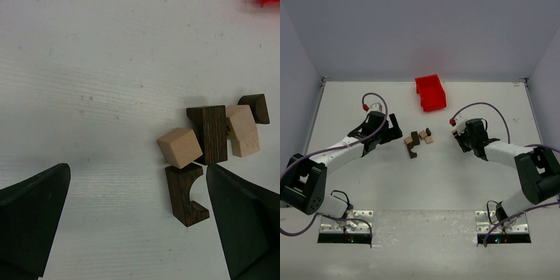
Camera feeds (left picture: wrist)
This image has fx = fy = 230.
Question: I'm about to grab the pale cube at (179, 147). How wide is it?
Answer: 40 mm

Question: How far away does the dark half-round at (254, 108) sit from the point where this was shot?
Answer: 254 mm

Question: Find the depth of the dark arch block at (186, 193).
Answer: 231 mm

